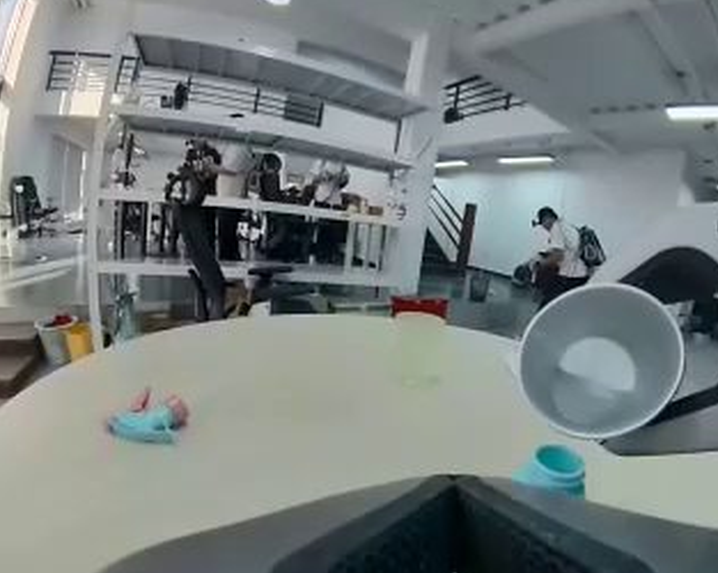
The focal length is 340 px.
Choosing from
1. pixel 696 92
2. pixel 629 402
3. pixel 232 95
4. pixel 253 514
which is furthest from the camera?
pixel 232 95

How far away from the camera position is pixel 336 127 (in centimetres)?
726.5

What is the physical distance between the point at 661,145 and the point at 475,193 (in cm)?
316.7

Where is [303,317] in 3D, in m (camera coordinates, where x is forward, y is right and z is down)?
(0.834, -0.131, 0.072)

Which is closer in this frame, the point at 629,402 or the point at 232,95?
the point at 629,402

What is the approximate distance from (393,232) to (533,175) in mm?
3726

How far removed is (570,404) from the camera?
15.6 cm

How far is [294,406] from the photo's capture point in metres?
0.43

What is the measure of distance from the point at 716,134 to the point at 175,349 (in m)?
5.17

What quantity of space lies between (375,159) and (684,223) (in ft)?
7.80

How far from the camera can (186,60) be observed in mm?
1912

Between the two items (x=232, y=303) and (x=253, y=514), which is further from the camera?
(x=232, y=303)

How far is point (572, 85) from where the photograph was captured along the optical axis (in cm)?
304.9

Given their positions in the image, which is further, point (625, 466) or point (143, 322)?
point (143, 322)

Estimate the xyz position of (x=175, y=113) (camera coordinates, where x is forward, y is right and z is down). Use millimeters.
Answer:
(1695, -977, -888)

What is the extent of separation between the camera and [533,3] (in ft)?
6.62

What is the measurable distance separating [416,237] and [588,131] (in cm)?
304.5

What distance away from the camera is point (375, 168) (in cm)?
274.9

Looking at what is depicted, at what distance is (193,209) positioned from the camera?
1449 mm

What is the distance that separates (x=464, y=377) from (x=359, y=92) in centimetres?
221.5

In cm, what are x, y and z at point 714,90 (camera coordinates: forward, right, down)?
(192.3, 312.7, -196.6)

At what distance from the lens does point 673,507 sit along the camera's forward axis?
0.701 ft

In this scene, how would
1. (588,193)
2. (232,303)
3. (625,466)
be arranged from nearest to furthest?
(625,466) < (232,303) < (588,193)
